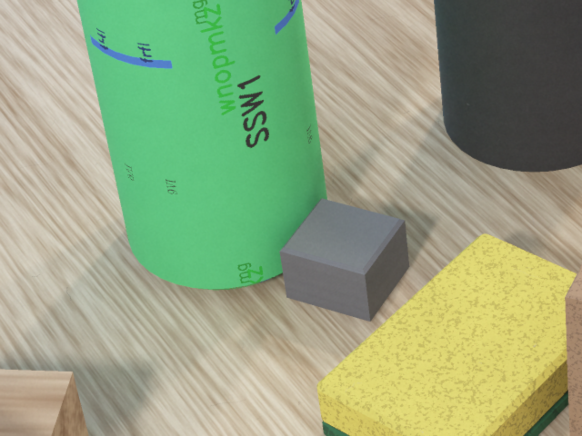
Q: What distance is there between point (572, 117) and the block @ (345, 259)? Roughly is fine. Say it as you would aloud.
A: eleven centimetres
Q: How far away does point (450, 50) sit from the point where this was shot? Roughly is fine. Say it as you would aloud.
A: seventy-eight centimetres
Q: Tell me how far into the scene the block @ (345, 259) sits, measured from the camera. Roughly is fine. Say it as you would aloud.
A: seventy-three centimetres
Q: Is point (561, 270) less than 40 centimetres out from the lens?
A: no
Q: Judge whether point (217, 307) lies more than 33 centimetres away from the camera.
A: yes
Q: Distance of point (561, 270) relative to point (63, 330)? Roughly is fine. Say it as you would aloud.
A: eighteen centimetres
